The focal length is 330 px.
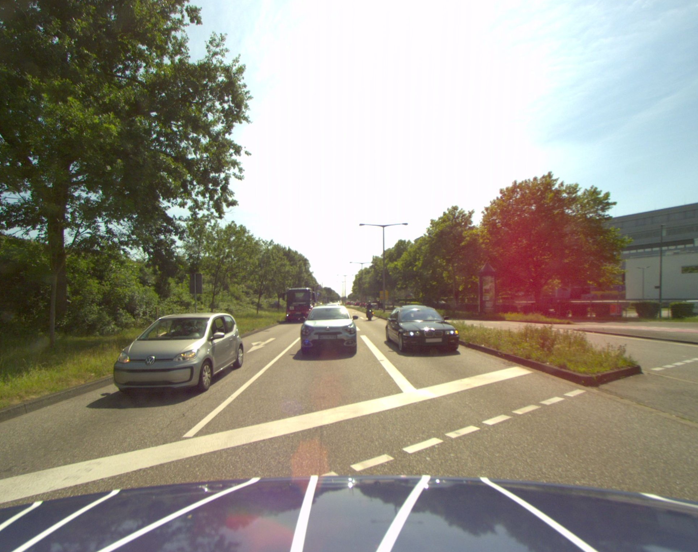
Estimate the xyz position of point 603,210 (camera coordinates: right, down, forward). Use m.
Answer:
(25.49, -6.31, 37.72)

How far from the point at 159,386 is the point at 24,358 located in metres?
6.09

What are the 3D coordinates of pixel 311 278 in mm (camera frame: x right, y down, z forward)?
(-8119, 803, 67556)

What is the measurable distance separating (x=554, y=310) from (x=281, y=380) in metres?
37.1

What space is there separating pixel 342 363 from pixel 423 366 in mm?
2230

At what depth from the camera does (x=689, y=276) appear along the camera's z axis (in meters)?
76.9

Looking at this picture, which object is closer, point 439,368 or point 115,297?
point 439,368

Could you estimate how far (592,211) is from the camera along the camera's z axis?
3825 centimetres

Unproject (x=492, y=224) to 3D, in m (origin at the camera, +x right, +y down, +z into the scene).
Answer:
(16.41, -5.81, 41.67)

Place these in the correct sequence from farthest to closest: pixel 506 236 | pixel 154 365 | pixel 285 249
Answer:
pixel 285 249 → pixel 506 236 → pixel 154 365

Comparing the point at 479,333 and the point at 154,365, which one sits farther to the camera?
the point at 479,333

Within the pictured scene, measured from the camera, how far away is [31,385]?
5.56 meters

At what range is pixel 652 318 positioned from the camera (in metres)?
28.2

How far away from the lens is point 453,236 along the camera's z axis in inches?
1574

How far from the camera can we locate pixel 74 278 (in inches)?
652

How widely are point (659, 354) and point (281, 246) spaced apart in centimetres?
4656

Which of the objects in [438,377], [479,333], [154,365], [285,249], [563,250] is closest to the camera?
[154,365]

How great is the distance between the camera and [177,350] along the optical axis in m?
5.68

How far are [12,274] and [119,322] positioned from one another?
5.29 m

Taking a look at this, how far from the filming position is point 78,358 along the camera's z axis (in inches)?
326

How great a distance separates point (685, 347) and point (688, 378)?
290 inches

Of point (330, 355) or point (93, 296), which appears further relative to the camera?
point (93, 296)

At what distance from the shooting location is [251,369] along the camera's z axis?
8571mm
